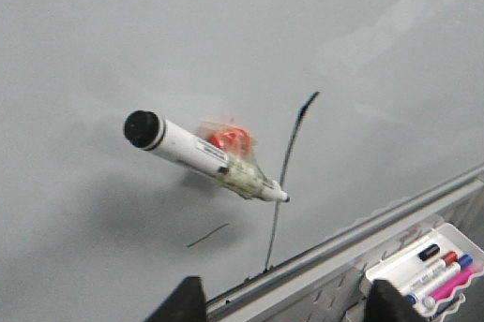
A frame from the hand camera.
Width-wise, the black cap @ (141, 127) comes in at 0.013 meters.
